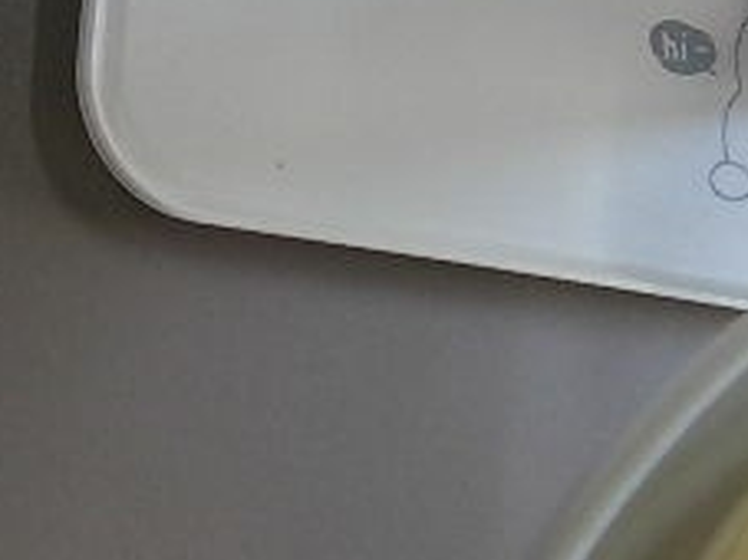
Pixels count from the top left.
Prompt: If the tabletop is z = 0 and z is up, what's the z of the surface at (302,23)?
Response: Its height is 0.0 cm.

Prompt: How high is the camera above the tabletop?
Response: The camera is at 33.9 cm.

